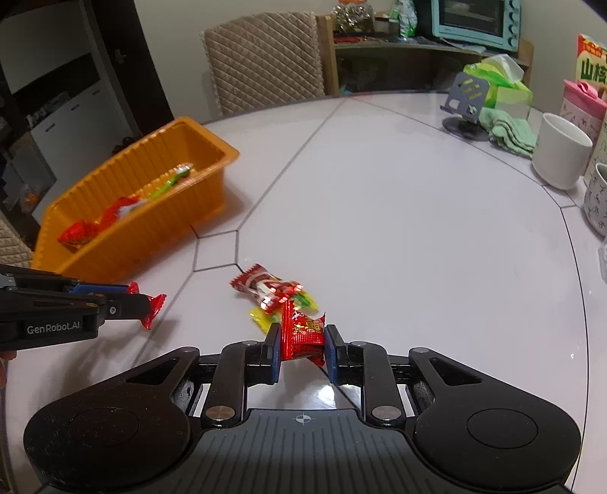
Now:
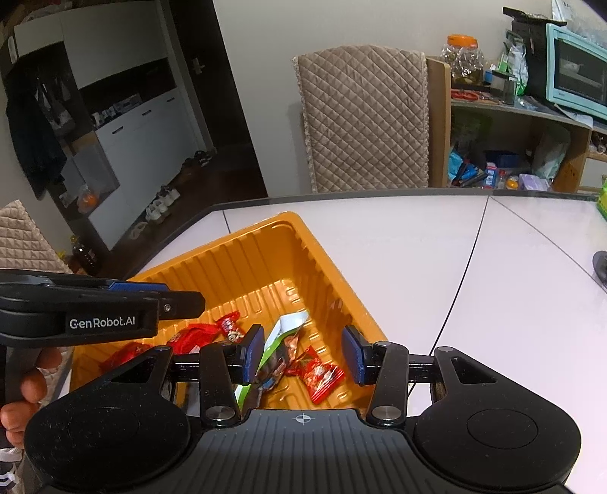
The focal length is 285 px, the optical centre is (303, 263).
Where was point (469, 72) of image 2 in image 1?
[355, 22]
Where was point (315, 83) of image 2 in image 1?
[220, 50]
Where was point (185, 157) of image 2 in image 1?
[114, 144]
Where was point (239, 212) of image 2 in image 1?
hidden
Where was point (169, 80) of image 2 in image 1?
[93, 74]
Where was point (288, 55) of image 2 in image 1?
[195, 30]
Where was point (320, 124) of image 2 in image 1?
[227, 84]
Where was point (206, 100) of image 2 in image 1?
[129, 87]
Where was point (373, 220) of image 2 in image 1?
[250, 124]
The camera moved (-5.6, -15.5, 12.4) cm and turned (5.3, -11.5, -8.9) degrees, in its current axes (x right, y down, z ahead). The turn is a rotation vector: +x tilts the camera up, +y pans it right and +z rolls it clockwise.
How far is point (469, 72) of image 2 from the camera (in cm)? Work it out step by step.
Match in image 1: (355, 22)
Lens distortion: too large to triangulate
Depth: about 65.9 cm
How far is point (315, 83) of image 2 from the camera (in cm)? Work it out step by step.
Match in image 1: (220, 50)
Lens distortion: too large to triangulate
Depth: about 79.7 cm
